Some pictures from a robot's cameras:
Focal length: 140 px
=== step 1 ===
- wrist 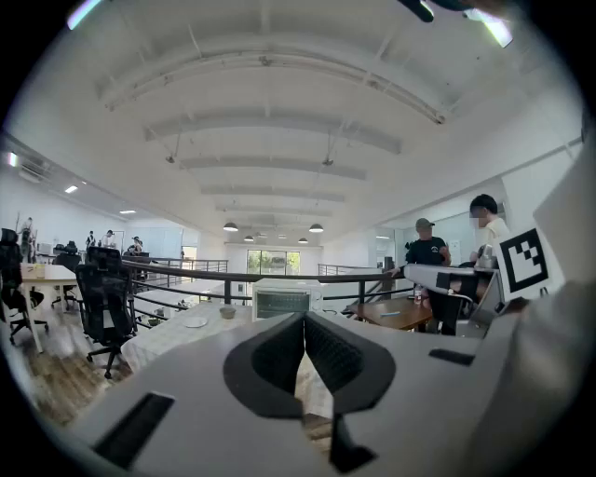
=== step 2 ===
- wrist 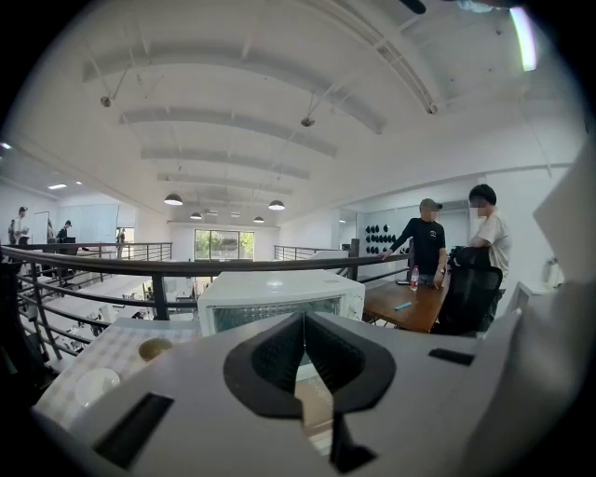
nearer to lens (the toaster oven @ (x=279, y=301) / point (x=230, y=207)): toaster oven @ (x=279, y=301)
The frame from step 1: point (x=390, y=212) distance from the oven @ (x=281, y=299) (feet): 10
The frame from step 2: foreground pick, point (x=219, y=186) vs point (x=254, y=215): point (x=219, y=186)
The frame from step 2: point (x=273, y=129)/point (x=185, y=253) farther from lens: point (x=185, y=253)
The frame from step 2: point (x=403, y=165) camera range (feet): 7
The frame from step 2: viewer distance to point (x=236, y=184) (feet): 15
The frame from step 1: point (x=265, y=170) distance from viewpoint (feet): 12
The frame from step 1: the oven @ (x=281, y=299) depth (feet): 3
